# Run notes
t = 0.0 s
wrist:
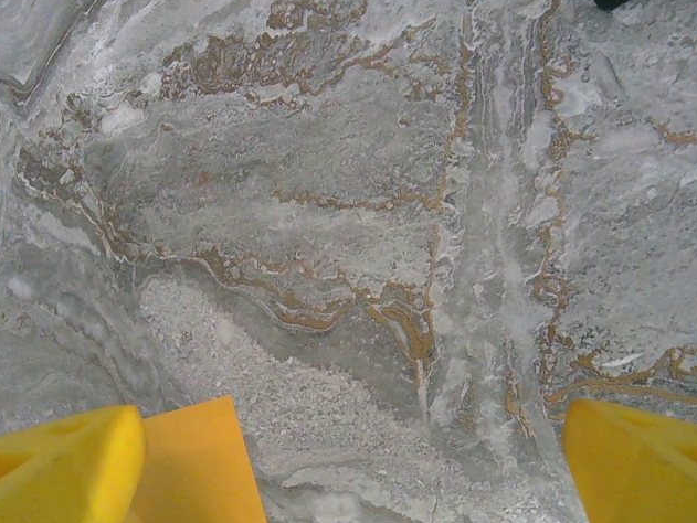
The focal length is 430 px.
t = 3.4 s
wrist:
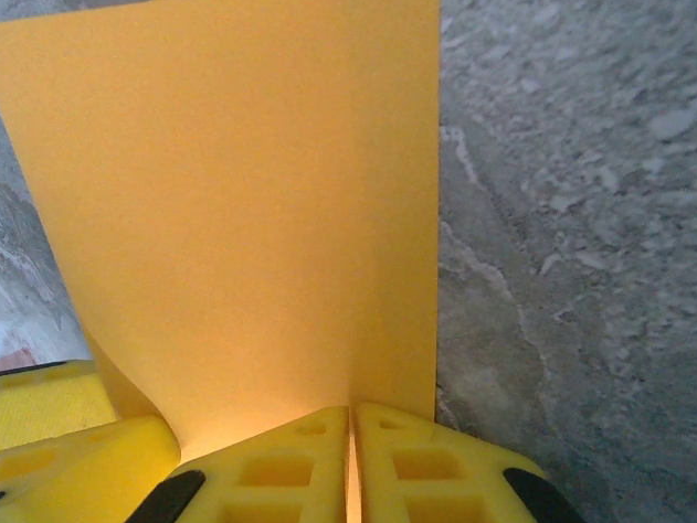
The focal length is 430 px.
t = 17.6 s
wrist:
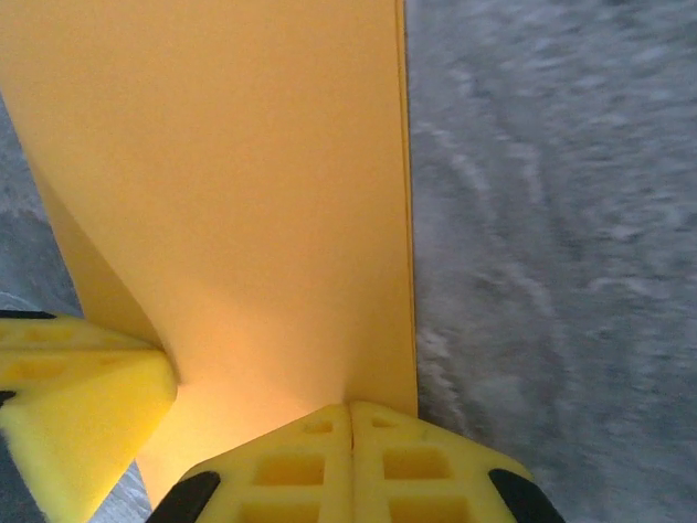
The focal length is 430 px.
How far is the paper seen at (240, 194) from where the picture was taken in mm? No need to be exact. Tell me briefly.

I'd say 84mm.

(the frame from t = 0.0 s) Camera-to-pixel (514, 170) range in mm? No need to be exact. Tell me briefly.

139mm from the camera.

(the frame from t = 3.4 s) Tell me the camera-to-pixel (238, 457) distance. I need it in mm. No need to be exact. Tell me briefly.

Depth: 68mm.

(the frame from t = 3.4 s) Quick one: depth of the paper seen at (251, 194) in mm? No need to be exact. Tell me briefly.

83mm or so.

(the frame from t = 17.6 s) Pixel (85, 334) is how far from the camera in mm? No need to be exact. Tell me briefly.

I'd say 115mm.

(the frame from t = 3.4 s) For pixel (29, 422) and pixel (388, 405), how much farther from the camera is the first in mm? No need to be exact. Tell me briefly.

Looks like 49mm.

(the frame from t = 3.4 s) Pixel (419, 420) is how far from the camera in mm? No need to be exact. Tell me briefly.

79mm or so.

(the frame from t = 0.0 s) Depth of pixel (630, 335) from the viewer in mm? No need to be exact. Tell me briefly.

It's roughly 125mm from the lens.

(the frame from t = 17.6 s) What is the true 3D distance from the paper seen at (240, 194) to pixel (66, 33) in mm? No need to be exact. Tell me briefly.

It comes to 51mm.

